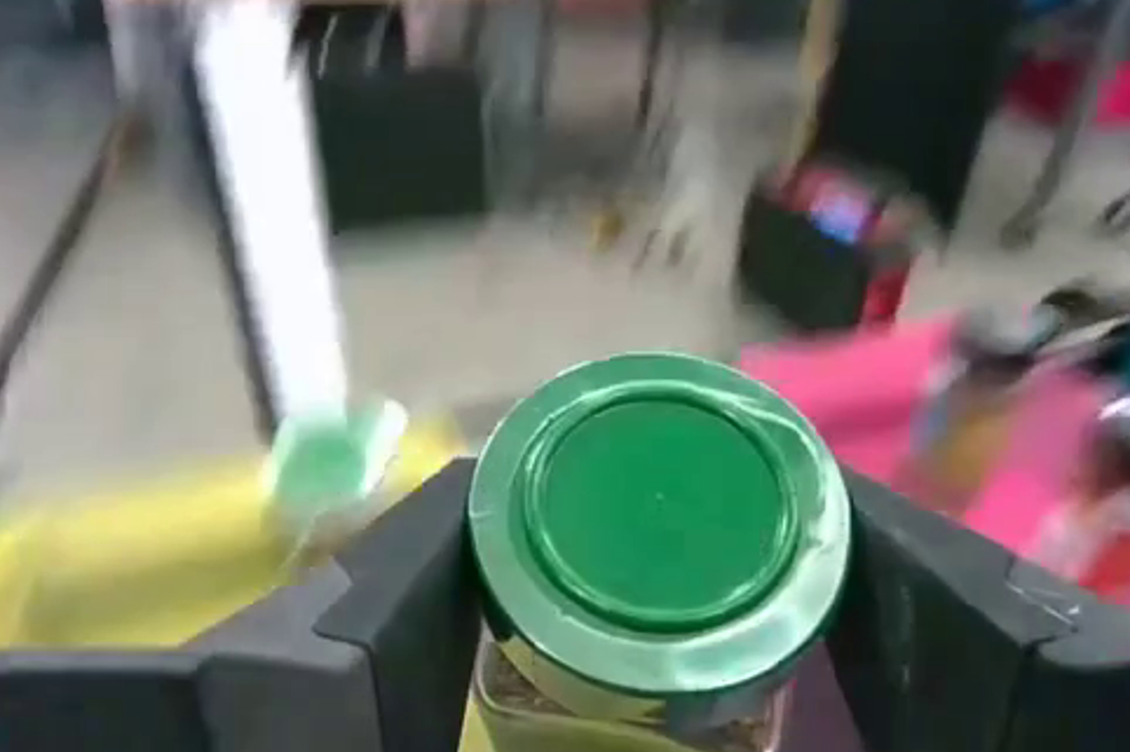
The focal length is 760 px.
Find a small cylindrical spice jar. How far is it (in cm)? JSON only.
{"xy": [657, 504], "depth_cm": 8.4}
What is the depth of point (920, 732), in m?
0.075
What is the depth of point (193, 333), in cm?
209.2
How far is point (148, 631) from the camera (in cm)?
33.0
